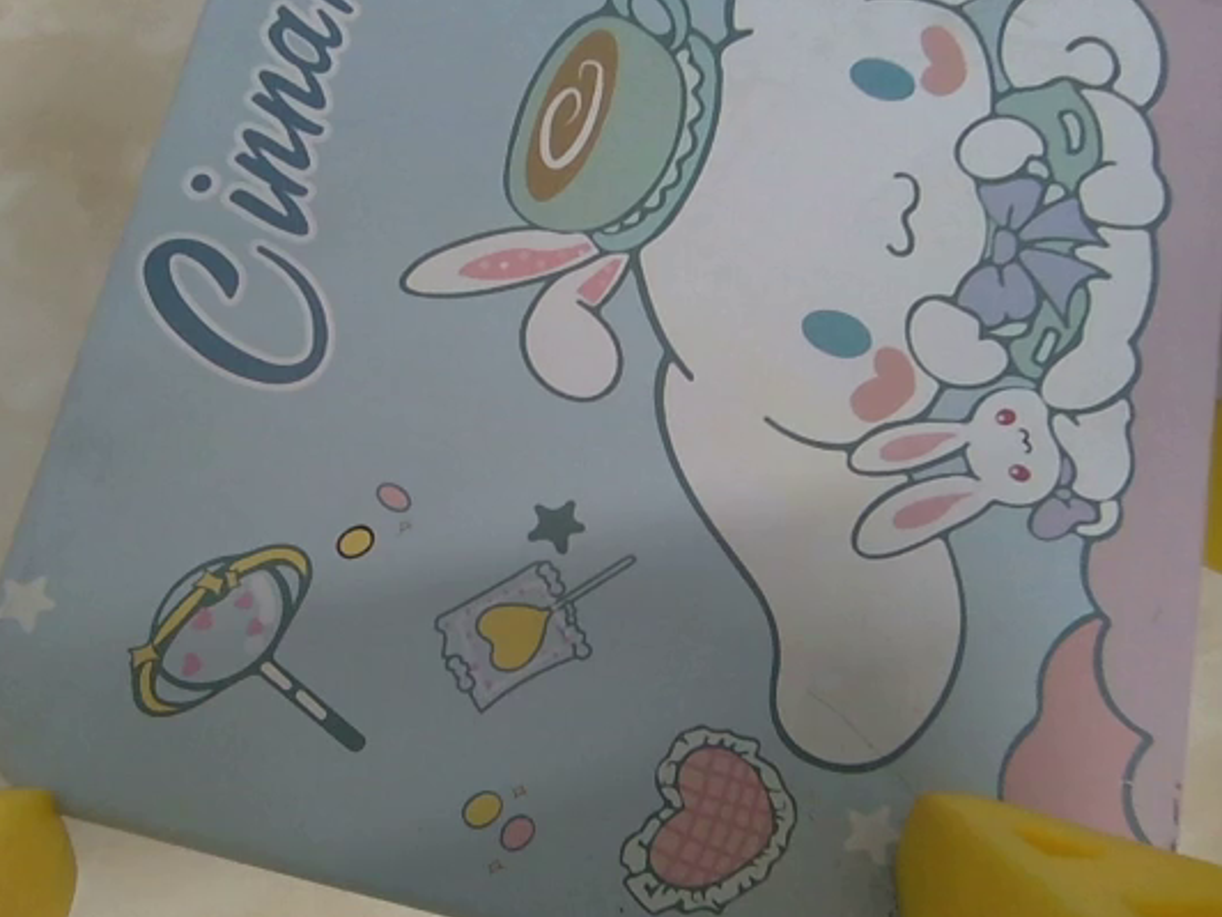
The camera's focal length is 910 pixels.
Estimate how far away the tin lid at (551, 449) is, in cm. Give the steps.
Physical size: about 12.6 cm
Edges: (63, 408), (1205, 505)
Size in the image = sqrt((1205 - 63)^2 + (505 - 408)^2) = 1146 px
Distance = focal length * physical size / size in the image = 910 * 12.6 / 1146 = 10.0 cm
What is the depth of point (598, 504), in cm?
9.6
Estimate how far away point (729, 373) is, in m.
0.099
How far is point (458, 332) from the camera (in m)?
0.099
